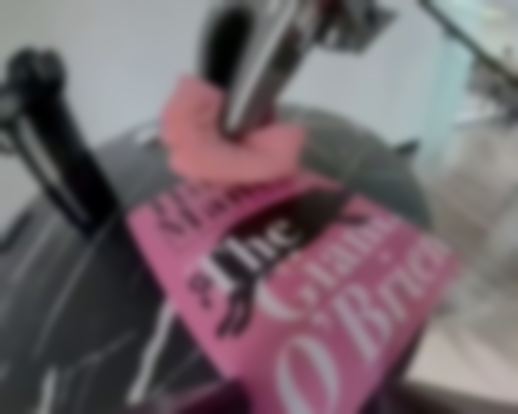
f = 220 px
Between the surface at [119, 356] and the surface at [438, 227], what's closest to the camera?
Of the two, the surface at [119, 356] and the surface at [438, 227], the one nearest the camera is the surface at [119, 356].
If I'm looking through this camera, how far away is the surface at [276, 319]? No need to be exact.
The depth of the surface at [276, 319] is 11 cm.
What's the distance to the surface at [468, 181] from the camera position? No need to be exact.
From the viewpoint of this photo, the surface at [468, 181] is 130 cm away.
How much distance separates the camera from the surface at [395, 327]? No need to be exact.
From the lens, the surface at [395, 327] is about 9 cm away.
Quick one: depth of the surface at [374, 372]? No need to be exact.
The distance between the lens and the surface at [374, 372] is 7 cm.
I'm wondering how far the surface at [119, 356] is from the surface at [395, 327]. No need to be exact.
A straight line from the surface at [395, 327] to the surface at [119, 356] would be 19 cm long.
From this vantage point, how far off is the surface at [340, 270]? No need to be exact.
Relative to the camera, the surface at [340, 270] sits at a depth of 12 cm.
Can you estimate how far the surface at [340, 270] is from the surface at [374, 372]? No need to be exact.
Taking depth into account, the surface at [374, 372] and the surface at [340, 270] are 6 cm apart.
